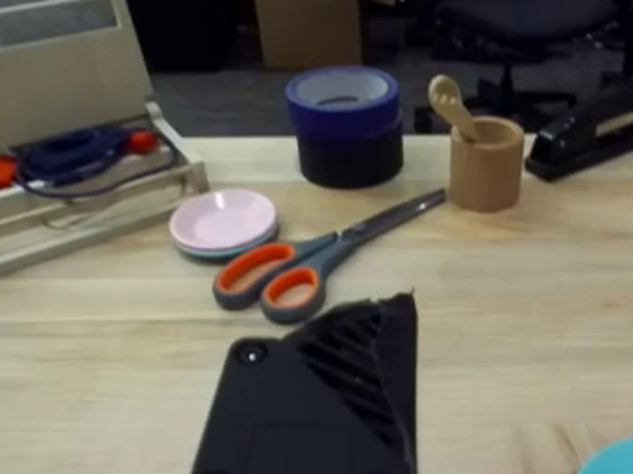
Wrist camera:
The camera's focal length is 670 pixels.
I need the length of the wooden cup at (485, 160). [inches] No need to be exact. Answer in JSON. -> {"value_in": 3}
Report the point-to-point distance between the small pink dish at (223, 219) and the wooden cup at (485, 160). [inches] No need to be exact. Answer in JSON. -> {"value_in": 8}
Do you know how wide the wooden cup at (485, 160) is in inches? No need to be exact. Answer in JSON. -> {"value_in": 2}
